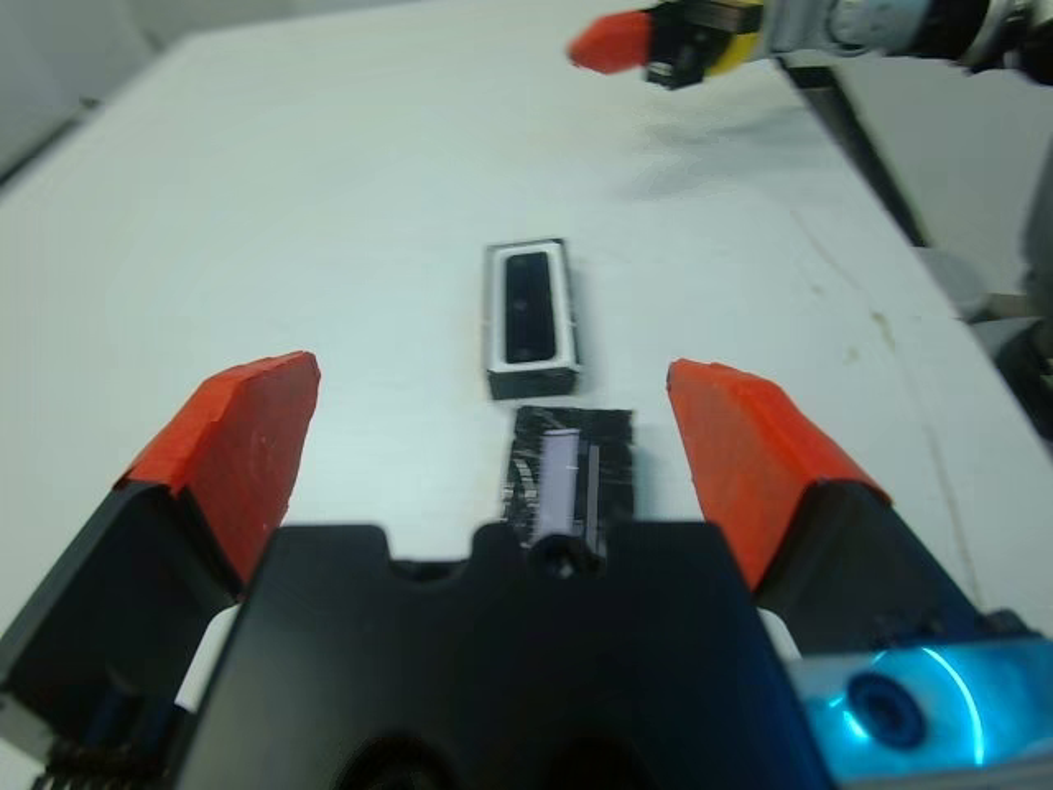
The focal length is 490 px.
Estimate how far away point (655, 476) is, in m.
0.243
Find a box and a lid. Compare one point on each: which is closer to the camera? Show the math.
Box: at (494, 354), depth: about 27.8 cm
Lid: at (568, 478), depth: about 22.0 cm
Comparison: 22.0 < 27.8
Answer: lid
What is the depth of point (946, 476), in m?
0.223
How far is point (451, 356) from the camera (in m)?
0.313
